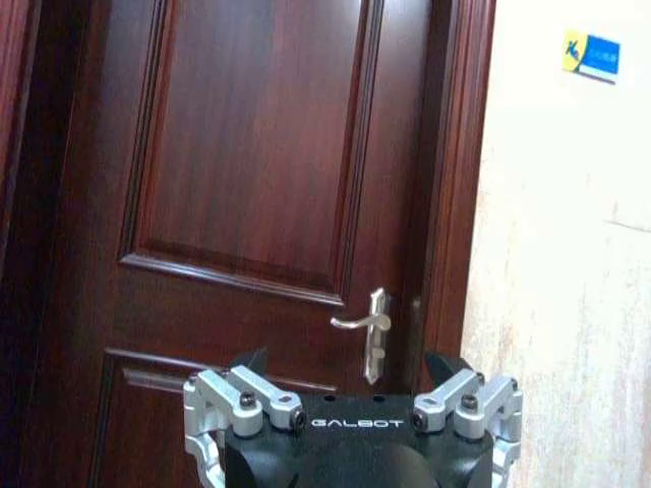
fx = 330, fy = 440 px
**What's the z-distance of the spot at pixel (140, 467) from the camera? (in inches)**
24.2 in.

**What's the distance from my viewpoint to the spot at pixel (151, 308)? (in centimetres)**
62.1 cm.

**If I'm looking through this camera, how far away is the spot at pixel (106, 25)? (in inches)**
24.6 in.

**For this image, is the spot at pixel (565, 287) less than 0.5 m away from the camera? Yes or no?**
No.

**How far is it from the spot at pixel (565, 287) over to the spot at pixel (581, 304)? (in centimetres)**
4.1 cm.

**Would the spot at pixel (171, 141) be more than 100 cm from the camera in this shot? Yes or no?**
No.

